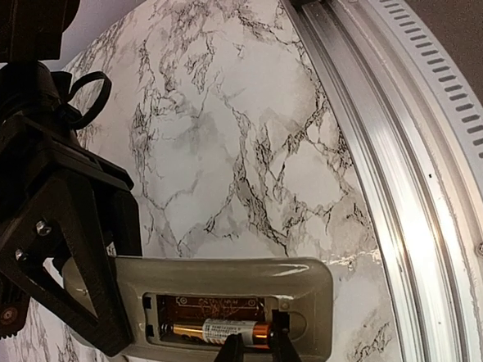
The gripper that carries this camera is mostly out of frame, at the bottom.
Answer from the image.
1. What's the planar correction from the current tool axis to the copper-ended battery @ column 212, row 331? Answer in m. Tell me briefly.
0.018 meters left and 0.000 meters up, roughly.
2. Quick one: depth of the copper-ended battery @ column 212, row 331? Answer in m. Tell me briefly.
0.099 meters or so.
